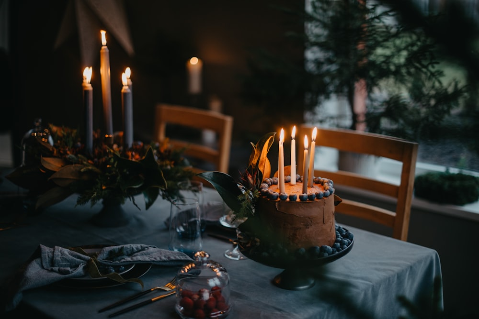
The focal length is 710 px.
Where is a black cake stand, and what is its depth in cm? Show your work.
Location: (292, 267)
Edges: (241, 251), (350, 250)
Size in the image = sqrt((350 - 241)^2 + (251 - 250)^2) = 109 px
Actual size ≈ 20.4 cm
Depth = focal length * actual size / size in the image = 710 * 20.4 / 109 = 132.9 cm
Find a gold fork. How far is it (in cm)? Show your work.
Location: (139, 294)
Edges: (98, 310), (176, 281)
Size in the image = sqrt((176 - 98)^2 + (310 - 281)^2) = 83 px
Actual size ≈ 16.0 cm
Depth = focal length * actual size / size in the image = 710 * 16.0 / 83 = 136.9 cm
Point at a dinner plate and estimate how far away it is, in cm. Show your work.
Location: (104, 280)
Edges: (57, 283), (150, 267)
Size in the image = sqrt((150 - 57)^2 + (283 - 267)^2) = 94 px
Actual size ≈ 18.3 cm
Depth = focal length * actual size / size in the image = 710 * 18.3 / 94 = 138.2 cm
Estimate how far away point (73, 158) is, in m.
1.647
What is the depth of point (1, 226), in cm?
167.1
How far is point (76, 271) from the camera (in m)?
1.367
